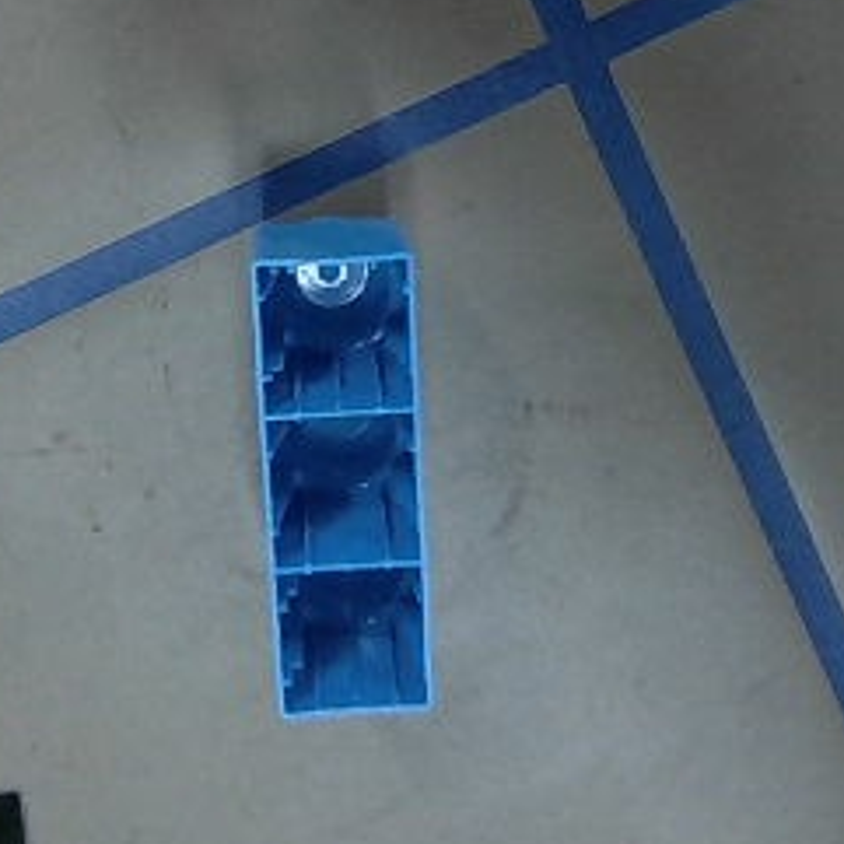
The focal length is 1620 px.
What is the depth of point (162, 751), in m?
0.388
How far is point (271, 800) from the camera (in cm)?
39.2
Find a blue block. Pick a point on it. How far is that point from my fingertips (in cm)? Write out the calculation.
Where the fingertips would meet: pixel (530, 813), depth: about 16.0 cm
Blue block: pixel (337, 285), depth: about 34.6 cm
Forward = object depth - fingertip depth = 34.6 - 16.0 = 18.6 cm
Right of the fingertips: about -2.7 cm
Down from the fingertips: about -4.6 cm
Straight-line distance = sqrt(forward^2 + right^2 + down^2) = sqrt(18.6^2 + (-2.7)^2 + (-4.6)^2) = 19.3 cm
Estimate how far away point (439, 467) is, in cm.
37.8
